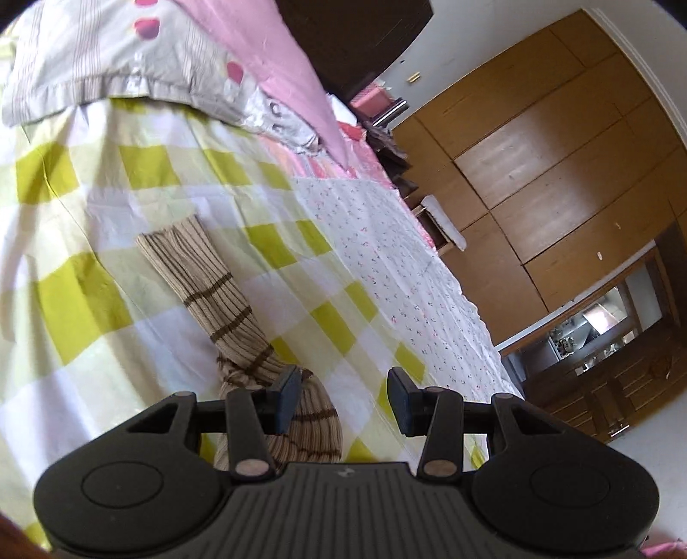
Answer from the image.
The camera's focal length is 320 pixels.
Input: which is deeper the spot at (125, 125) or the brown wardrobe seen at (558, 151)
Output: My answer is the brown wardrobe seen at (558, 151).
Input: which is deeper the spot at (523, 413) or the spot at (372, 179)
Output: My answer is the spot at (372, 179).
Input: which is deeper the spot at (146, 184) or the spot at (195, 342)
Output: My answer is the spot at (146, 184).
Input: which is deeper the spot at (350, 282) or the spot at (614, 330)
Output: My answer is the spot at (614, 330).
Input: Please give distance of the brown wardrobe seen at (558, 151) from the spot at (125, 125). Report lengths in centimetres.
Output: Somewhere around 223.8 centimetres.
